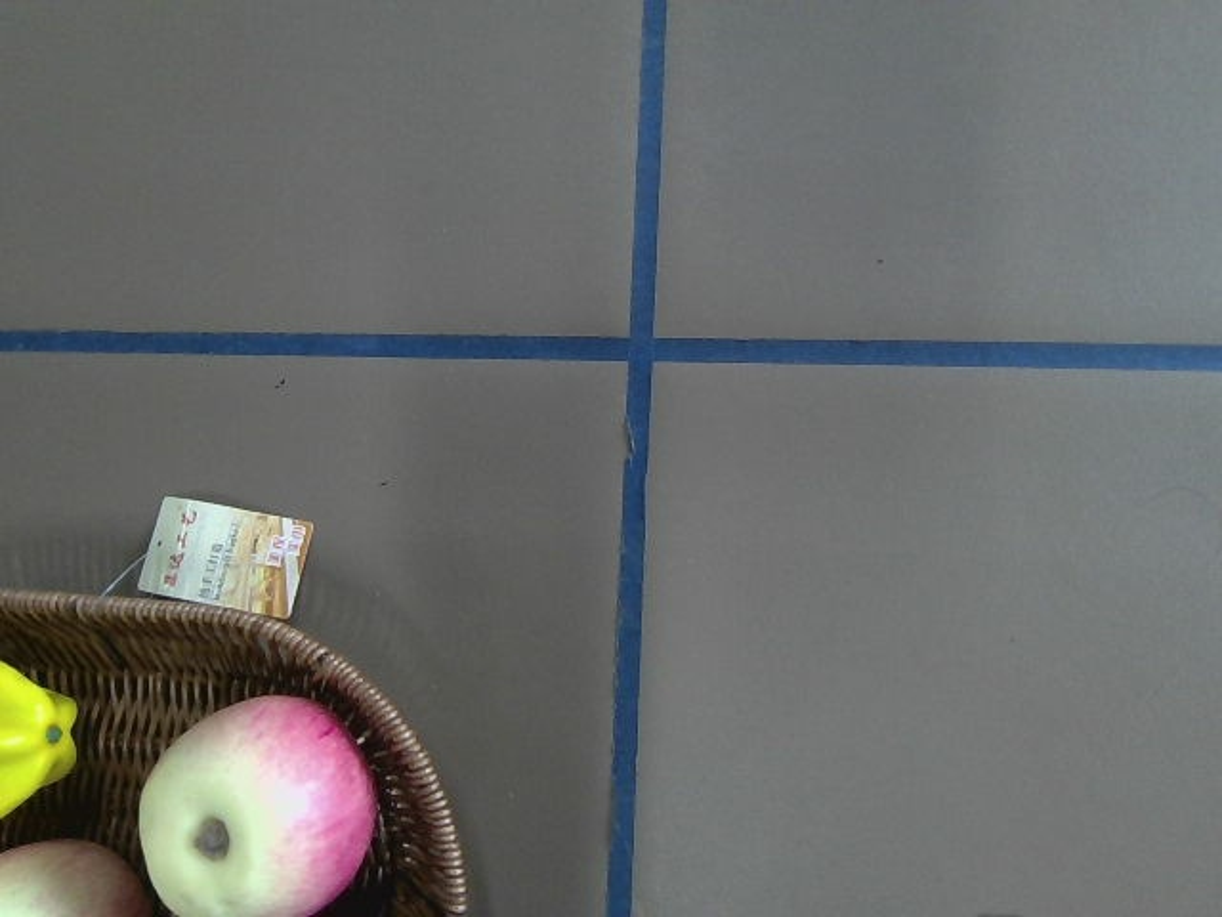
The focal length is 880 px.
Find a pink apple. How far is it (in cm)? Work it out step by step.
Position in the image: (256, 803)
Endpoints: (140, 806), (375, 806)
Span in pixels = 375 − 140 = 235 px
Actual span ≈ 7.9 cm
Depth = focal length × actual span ÷ span in pixels = 880 × 7.9 ÷ 235 = 29.6 cm
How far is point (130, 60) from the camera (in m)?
0.402
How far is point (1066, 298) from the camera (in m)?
0.346
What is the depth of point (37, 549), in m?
0.397
